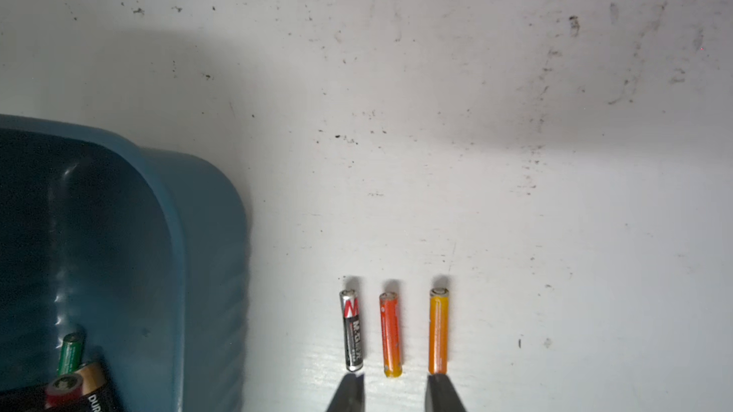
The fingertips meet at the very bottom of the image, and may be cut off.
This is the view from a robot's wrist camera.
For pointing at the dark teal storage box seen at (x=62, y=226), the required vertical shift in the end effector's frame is down.
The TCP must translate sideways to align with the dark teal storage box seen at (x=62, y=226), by 21.4 centimeters left.
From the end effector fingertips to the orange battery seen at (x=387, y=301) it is 8.7 centimeters.
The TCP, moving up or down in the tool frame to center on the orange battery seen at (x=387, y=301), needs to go 3.8 centimeters down.
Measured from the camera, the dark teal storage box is 22.2 centimeters away.
